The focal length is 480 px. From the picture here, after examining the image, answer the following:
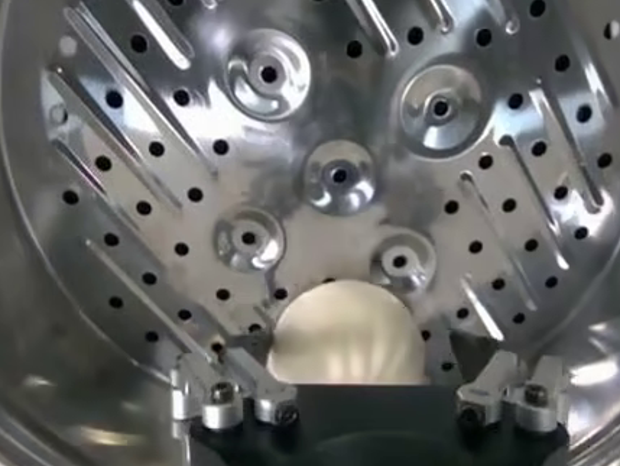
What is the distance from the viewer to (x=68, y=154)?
20.7cm

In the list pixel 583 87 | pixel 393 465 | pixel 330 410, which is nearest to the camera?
pixel 393 465

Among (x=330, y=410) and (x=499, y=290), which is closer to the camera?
(x=330, y=410)

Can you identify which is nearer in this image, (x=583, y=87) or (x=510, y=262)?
(x=583, y=87)

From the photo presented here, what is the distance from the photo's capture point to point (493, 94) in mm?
193

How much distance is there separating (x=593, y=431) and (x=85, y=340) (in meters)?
0.228

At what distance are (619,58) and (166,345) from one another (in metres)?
0.243

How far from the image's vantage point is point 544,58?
0.610 ft

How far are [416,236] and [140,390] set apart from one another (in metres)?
0.151

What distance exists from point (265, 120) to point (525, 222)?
126 mm

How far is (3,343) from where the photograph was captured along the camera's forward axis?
19.4 centimetres

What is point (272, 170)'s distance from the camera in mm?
210

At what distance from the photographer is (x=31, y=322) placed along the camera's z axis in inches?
8.25

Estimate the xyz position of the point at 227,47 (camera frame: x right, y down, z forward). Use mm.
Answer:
(-32, -72, 189)

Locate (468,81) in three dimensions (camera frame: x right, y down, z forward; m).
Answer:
(0.065, -0.062, 0.191)

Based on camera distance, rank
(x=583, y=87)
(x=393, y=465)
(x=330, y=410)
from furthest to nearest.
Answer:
(x=583, y=87) > (x=330, y=410) > (x=393, y=465)

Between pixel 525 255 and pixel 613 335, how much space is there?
0.167 feet

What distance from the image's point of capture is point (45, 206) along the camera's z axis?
21.5 cm

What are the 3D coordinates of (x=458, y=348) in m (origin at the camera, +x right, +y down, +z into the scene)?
(0.077, 0.059, 0.241)

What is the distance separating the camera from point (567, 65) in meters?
0.188

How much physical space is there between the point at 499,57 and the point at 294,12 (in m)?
0.083

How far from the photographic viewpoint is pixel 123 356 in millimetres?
244

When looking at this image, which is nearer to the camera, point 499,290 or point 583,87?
point 583,87
